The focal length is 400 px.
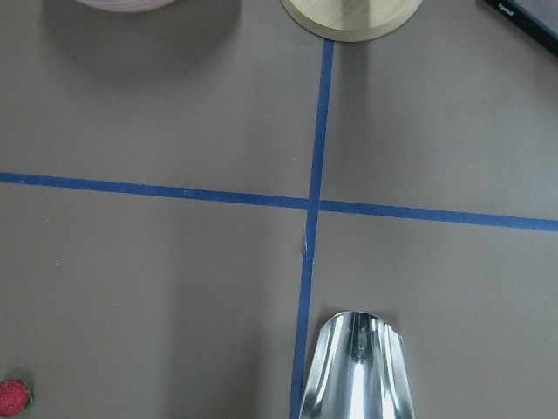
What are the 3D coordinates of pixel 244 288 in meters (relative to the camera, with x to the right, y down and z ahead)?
(-0.033, 0.075, 0.376)

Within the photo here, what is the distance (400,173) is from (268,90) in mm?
147

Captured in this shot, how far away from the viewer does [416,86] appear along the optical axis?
0.376 meters

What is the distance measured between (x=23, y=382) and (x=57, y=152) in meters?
0.223

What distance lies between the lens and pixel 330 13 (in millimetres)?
374

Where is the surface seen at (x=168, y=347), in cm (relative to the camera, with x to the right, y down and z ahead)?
(-10.4, 13.1, 37.8)

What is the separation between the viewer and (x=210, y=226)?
38.2cm

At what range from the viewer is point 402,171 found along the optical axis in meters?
0.372

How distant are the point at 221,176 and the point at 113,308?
0.532 feet

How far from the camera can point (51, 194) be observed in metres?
0.394

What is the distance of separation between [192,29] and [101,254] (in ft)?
0.772

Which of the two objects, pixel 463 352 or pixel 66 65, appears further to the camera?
pixel 66 65

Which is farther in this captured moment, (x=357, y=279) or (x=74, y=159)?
(x=74, y=159)

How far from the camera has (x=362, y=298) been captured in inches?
14.50

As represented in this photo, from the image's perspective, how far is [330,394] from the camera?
0.341 meters

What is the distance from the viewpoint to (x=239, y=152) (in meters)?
0.384

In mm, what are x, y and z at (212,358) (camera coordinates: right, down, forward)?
(-63, 139, 374)

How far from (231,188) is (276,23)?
0.166 metres

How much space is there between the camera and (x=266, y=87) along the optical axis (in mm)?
385

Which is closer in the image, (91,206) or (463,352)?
(463,352)

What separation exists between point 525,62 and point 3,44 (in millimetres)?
510
